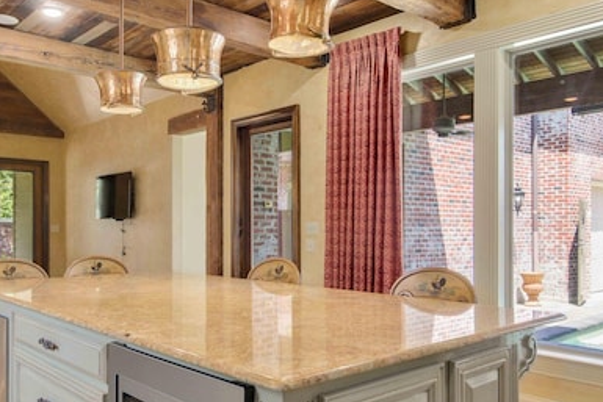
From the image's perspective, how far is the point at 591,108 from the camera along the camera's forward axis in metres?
3.49

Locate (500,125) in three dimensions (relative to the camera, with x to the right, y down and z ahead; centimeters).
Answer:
(122, -46, 350)

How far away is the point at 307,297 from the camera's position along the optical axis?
7.34 ft

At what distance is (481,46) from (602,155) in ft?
3.21

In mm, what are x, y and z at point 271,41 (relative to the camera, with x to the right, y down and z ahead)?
(-111, -576, 2034)

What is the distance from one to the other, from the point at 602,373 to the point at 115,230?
5835mm

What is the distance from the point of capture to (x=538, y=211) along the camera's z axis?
3.64m

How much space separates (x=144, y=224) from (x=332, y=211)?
324 cm

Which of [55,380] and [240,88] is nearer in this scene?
[55,380]

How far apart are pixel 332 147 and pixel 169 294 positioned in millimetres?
2177

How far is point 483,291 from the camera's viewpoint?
136 inches

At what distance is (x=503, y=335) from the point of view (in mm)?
1638

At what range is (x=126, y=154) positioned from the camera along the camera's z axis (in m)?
6.96

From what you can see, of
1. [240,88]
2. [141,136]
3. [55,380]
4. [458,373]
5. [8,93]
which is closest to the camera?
[458,373]

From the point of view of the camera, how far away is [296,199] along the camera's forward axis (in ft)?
15.1

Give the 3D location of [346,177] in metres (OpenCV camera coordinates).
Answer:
(0.32, -0.17, 4.05)

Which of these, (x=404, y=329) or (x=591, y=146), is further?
(x=591, y=146)

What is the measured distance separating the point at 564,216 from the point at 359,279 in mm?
1378

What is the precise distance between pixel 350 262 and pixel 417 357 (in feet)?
8.81

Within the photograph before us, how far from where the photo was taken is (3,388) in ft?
7.57

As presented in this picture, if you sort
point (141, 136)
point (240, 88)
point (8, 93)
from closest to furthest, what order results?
point (240, 88)
point (141, 136)
point (8, 93)

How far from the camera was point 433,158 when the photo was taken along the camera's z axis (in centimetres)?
406

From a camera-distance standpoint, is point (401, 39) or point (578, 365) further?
point (401, 39)
